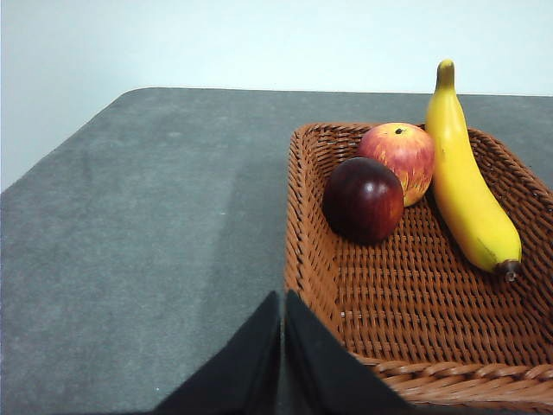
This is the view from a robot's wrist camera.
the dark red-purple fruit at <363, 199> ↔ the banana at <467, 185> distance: 10 cm
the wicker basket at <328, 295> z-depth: 26 cm
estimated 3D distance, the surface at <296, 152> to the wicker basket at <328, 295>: 14 cm
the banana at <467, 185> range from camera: 32 cm
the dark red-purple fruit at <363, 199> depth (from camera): 29 cm
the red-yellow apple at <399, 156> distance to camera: 33 cm
